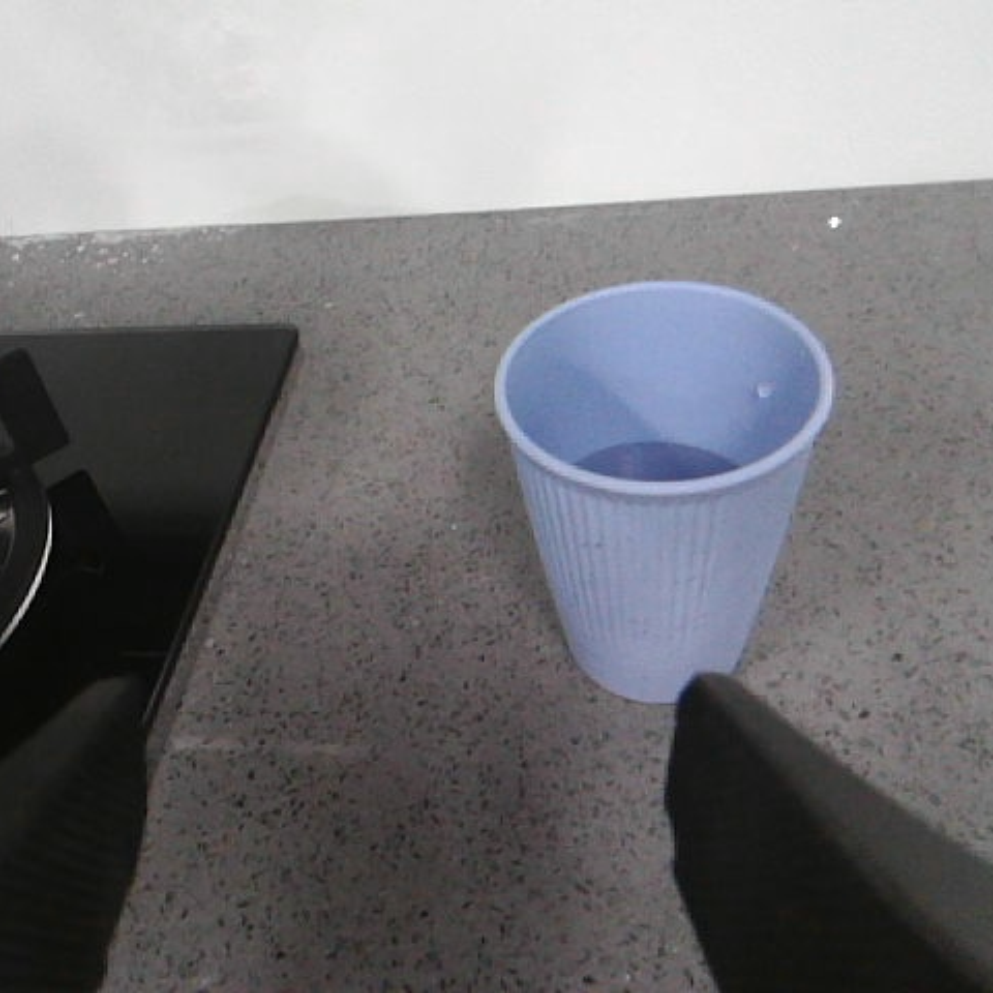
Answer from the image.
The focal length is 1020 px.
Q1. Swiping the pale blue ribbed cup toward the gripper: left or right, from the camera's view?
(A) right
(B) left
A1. B

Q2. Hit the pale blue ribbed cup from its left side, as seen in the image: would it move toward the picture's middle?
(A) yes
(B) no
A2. B

